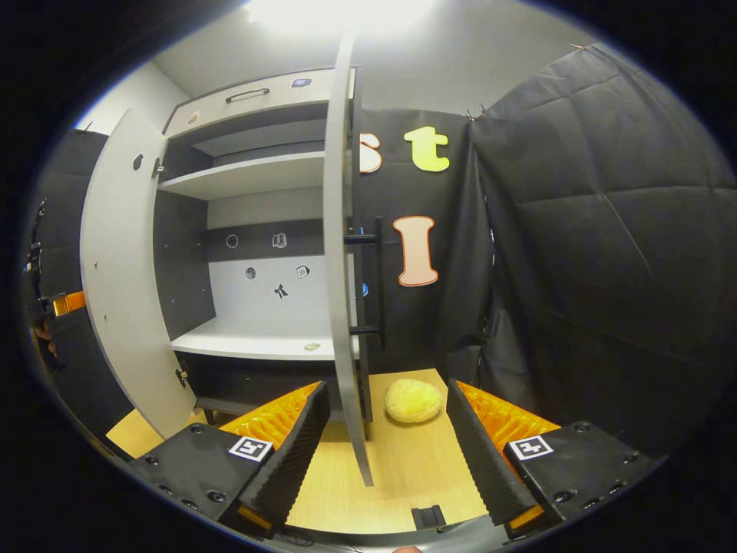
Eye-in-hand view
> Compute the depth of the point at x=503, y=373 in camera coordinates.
Around 773 mm
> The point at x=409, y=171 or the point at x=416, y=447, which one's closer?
The point at x=416, y=447
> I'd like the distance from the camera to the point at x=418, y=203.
Around 925 mm
